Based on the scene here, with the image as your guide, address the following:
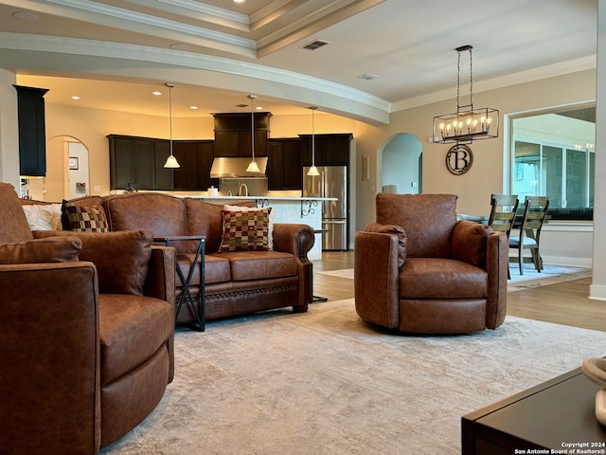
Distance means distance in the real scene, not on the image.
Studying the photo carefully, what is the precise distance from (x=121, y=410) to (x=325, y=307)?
2.48m

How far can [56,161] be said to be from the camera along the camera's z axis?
10.9m

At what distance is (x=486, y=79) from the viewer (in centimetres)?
728

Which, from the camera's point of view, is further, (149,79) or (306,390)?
(149,79)

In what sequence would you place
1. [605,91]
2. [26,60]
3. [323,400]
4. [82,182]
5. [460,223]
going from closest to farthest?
[323,400], [460,223], [605,91], [26,60], [82,182]

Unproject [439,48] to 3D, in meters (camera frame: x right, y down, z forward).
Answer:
(1.74, -2.28, 5.88)

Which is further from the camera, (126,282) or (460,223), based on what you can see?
(460,223)

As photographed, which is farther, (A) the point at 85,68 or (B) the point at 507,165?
(B) the point at 507,165

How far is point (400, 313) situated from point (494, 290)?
24.3 inches

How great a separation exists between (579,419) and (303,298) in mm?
2750

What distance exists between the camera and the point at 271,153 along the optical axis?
9.83 metres

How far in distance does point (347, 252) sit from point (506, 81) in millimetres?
4091

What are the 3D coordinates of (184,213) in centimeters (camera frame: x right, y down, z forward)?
(-96, -11, 373)

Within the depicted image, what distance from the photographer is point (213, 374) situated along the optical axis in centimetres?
228

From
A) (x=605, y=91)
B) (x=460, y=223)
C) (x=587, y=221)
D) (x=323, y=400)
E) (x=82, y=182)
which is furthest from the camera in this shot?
(x=82, y=182)

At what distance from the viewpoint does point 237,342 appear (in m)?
2.87

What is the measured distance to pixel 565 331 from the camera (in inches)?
121

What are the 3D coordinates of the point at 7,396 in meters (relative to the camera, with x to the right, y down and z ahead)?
(-0.84, 0.48, 1.32)

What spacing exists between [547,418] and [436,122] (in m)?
7.65

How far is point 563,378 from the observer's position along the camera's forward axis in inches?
47.8

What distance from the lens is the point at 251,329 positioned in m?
3.20

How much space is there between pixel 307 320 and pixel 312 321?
5 centimetres

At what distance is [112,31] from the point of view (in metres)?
5.11
